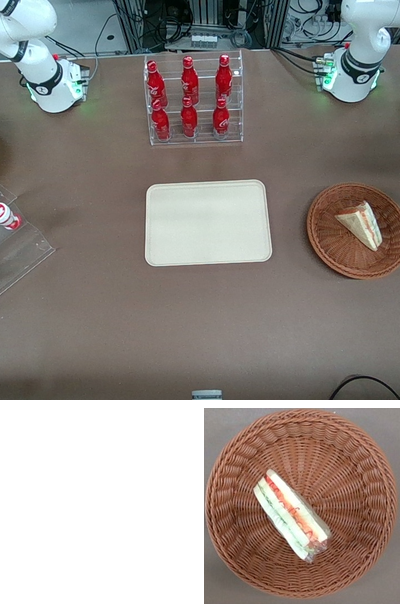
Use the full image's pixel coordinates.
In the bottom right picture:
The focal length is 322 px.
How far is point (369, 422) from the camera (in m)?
0.51
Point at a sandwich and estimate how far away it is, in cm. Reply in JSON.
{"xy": [291, 515], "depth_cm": 45.4}
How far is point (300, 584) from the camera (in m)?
0.54
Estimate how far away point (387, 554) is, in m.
0.57
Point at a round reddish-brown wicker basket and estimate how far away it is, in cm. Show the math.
Position in the image: (354, 461)
Edge pixels: (205, 503), (397, 503)
Span in the image = 397 - 205 = 192 px
Actual span ≈ 29.1 cm
Distance from the camera = focal length * actual span / span in the image = 322 * 29.1 / 192 = 48.8 cm
